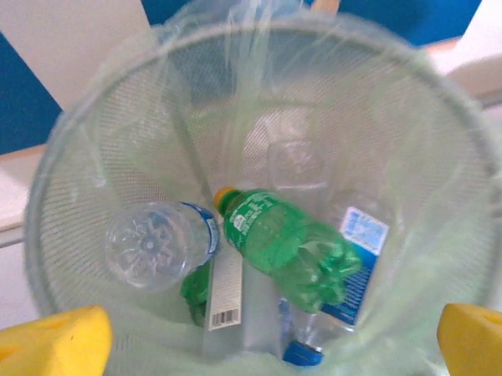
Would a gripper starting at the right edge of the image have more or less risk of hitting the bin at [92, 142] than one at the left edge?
Less

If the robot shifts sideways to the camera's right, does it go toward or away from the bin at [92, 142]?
Away from

